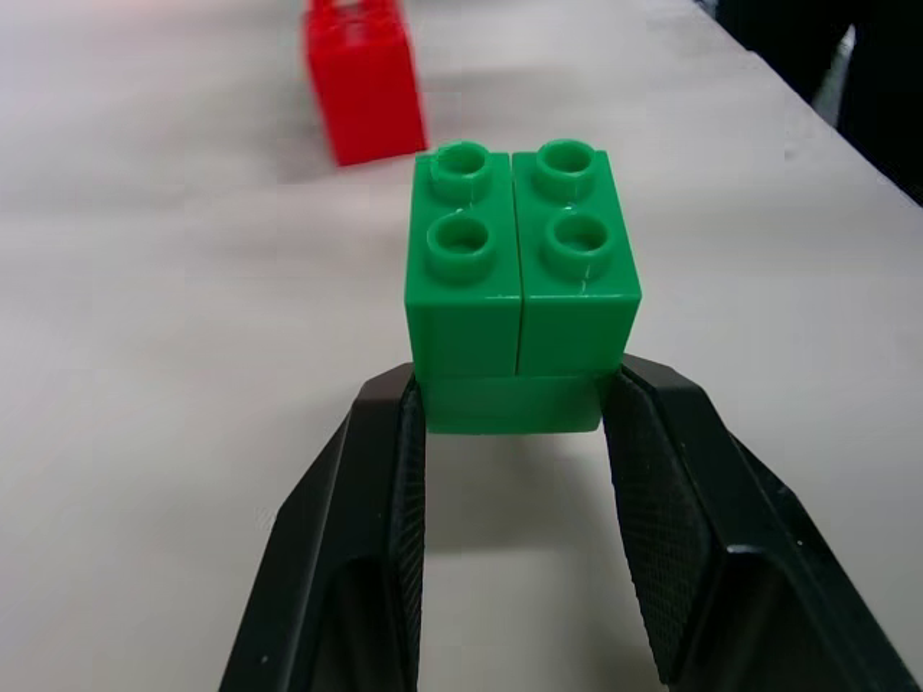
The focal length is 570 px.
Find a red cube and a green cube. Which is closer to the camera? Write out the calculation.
Red cube: pixel (364, 80), depth ≈ 16.6 cm
Green cube: pixel (514, 286), depth ≈ 7.8 cm
Depths: 7.8 < 16.6
Closer: green cube
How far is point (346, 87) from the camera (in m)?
0.166
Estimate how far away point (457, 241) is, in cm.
8.5
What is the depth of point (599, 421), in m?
0.099
